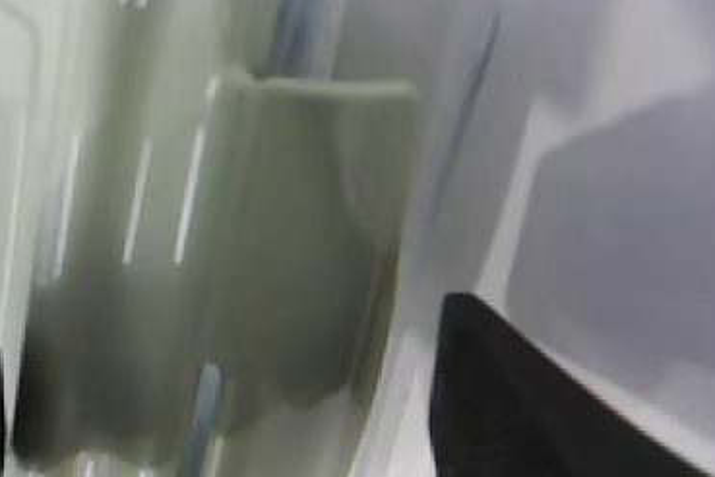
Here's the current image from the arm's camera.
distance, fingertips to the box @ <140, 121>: 1.6 in.
